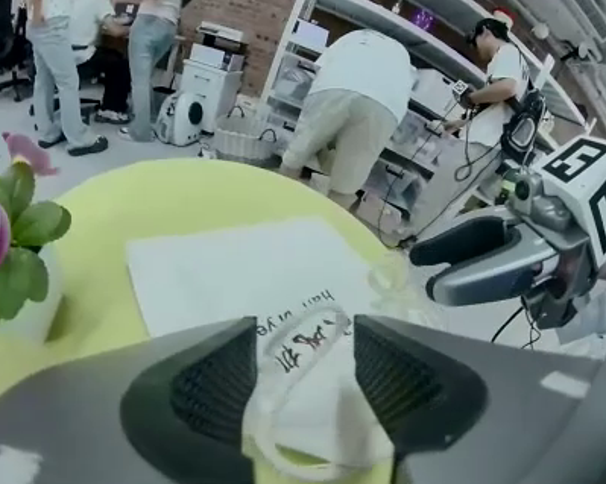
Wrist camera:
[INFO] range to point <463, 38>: 1.34 meters
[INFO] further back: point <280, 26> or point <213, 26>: point <280, 26>
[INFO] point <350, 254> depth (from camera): 0.31 meters
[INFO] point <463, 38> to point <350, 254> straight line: 2.55 meters
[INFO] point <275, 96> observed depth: 1.41 meters
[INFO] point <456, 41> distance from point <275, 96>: 1.79 meters
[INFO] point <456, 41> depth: 1.38 meters
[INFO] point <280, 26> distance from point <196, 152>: 1.38 meters
